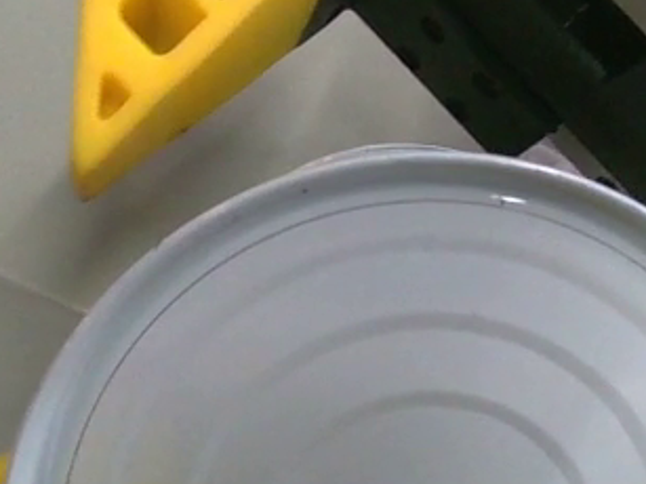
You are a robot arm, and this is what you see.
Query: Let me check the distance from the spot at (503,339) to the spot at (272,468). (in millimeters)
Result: about 21 mm
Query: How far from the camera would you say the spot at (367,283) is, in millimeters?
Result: about 68 mm
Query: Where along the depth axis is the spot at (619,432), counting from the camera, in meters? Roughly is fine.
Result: about 0.07 m
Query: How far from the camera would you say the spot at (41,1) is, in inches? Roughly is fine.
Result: about 8 in
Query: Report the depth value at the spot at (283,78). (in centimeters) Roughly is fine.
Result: about 23 cm
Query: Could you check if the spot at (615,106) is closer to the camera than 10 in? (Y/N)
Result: Y
